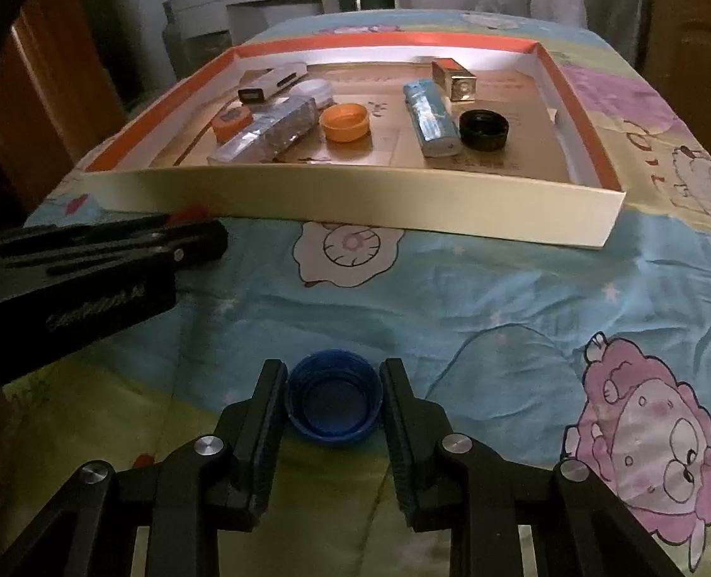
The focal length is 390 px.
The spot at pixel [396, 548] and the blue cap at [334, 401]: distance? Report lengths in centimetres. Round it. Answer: 5 cm
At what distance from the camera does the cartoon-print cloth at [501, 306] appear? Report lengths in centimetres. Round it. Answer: 14 cm
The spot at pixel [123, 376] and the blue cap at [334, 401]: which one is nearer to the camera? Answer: the blue cap at [334, 401]
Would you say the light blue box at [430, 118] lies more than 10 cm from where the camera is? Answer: yes
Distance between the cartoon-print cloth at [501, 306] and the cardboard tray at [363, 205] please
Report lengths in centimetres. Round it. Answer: 7 cm
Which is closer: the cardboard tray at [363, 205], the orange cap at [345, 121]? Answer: the cardboard tray
